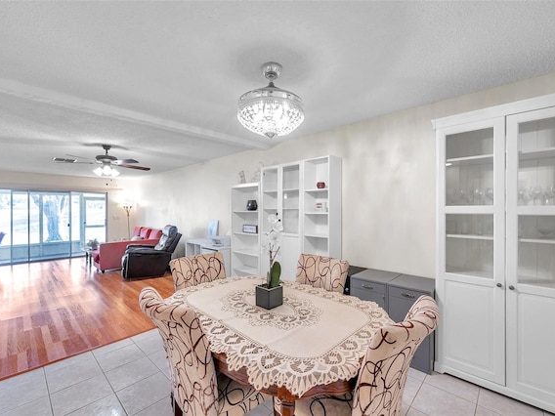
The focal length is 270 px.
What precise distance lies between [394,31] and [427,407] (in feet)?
8.35

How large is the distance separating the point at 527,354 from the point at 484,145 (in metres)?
1.60

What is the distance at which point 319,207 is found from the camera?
3463 mm

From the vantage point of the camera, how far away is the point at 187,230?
21.0ft

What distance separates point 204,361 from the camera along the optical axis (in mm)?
1258

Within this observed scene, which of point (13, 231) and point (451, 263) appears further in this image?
point (13, 231)

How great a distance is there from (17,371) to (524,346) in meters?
4.10

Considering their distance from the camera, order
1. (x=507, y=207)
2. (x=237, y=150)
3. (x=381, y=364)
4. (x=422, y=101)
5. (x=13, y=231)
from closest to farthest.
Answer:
1. (x=381, y=364)
2. (x=507, y=207)
3. (x=422, y=101)
4. (x=237, y=150)
5. (x=13, y=231)

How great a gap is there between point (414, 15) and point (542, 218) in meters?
1.74

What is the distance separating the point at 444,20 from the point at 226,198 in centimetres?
433

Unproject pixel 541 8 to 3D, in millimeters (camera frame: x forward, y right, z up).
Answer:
(1383, 1393, 1052)

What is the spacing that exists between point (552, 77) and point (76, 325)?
17.6ft

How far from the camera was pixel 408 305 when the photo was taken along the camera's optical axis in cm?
236

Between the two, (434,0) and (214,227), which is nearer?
(434,0)

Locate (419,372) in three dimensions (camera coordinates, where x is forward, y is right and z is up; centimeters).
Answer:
(231, 124, -144)

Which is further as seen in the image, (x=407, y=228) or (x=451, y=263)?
(x=407, y=228)

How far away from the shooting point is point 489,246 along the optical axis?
2.18m

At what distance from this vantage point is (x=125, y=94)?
247 cm

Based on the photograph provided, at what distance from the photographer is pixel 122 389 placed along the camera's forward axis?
2150 millimetres

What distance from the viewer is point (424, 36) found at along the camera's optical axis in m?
1.62

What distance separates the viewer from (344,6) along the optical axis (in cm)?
140

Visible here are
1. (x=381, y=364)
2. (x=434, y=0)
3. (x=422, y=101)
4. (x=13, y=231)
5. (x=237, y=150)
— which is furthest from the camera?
(x=13, y=231)

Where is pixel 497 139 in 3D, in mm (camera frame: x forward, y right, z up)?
(2031, 1700, 531)
